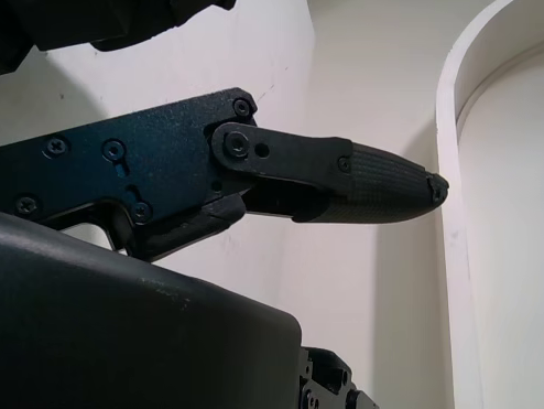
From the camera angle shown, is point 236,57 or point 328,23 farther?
point 328,23

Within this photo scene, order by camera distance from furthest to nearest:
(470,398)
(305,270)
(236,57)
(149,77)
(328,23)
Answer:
(328,23) → (305,270) → (470,398) → (236,57) → (149,77)

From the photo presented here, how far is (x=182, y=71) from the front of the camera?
404 mm

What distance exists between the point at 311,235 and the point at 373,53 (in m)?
0.617

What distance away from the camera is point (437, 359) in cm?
96.4

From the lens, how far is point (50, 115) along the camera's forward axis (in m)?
0.253

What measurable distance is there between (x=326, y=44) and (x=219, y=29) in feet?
3.381

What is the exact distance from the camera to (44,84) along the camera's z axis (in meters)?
0.250

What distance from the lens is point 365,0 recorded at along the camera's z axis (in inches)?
57.52

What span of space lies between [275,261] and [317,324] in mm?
443

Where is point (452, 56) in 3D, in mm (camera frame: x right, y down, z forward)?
(386, -317, 931)

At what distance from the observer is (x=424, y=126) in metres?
1.188

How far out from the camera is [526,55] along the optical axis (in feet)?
3.386

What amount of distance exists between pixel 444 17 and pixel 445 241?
2.803 ft

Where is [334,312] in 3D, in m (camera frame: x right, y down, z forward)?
(0.154, 0.268, 1.075)

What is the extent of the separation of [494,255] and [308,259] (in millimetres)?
441

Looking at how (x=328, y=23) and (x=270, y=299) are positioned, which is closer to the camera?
(x=270, y=299)

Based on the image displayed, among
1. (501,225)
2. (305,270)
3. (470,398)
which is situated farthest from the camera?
(305,270)

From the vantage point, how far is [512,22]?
3.094 ft

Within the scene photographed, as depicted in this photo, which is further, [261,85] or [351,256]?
[351,256]

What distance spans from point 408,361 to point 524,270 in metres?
0.319

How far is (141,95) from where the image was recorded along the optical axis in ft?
1.120

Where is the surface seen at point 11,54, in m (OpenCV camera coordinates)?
(-0.111, -0.064, 0.183)
